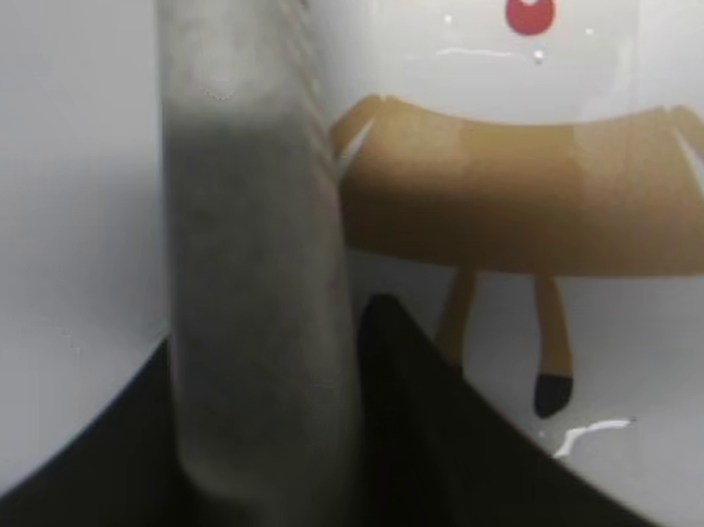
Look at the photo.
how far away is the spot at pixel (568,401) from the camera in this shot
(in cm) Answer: Around 12.3 cm.
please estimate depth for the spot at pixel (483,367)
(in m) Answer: Looks like 0.124 m.
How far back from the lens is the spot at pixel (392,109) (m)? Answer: Roughly 0.117 m.
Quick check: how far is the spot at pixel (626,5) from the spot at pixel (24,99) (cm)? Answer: Straight line: 9.7 cm.
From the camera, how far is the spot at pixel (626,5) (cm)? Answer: Close to 10.8 cm.
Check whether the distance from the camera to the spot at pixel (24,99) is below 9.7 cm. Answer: no
